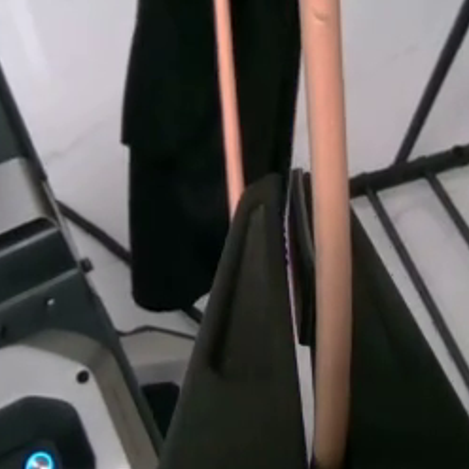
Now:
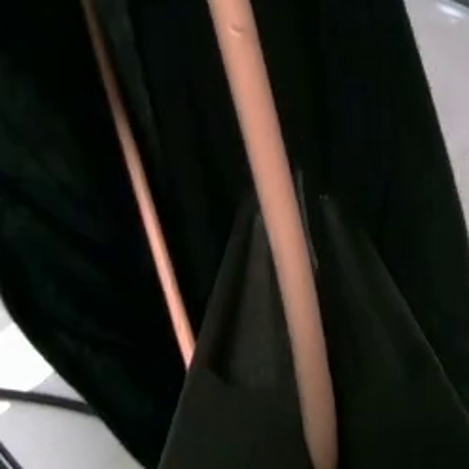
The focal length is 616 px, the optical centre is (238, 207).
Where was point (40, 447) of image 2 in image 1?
hidden
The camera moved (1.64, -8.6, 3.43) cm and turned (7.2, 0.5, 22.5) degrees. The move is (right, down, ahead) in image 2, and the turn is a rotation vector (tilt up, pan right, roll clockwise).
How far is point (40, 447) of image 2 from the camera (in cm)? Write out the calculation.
In image 1: hidden, so can't triangulate
Depth ≈ 113.3 cm
